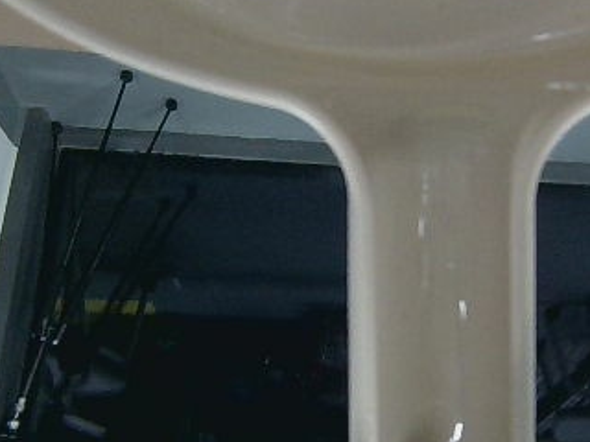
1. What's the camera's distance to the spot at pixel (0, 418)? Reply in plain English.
It's roughly 65.9 inches from the lens.
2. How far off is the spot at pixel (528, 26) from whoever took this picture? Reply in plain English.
6.8 inches or so.
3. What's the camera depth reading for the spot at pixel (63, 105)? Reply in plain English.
Approximately 74.7 inches.
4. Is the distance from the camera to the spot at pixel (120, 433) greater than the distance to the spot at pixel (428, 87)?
yes
